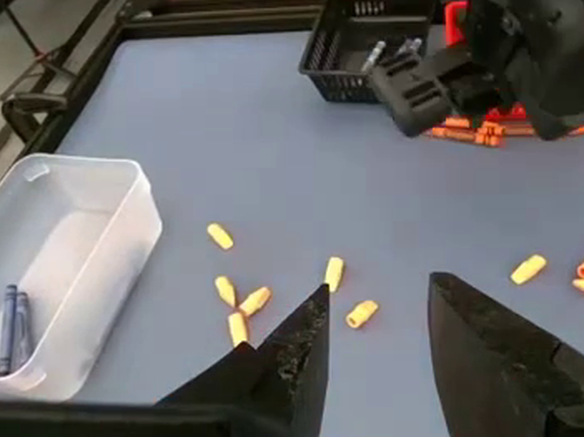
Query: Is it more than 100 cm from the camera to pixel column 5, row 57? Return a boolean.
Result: True
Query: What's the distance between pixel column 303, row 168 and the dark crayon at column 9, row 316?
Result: The distance is about 26.9 cm.
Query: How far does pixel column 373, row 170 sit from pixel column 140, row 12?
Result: The distance is about 41.6 cm.
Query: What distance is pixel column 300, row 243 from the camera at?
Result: It's 43.2 cm away.
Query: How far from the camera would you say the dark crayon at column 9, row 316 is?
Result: Somewhere near 43.8 cm.
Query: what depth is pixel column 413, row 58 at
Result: Pixel column 413, row 58 sits about 33.5 cm away.
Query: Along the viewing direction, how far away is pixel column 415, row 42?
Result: Pixel column 415, row 42 sits about 52.1 cm away.
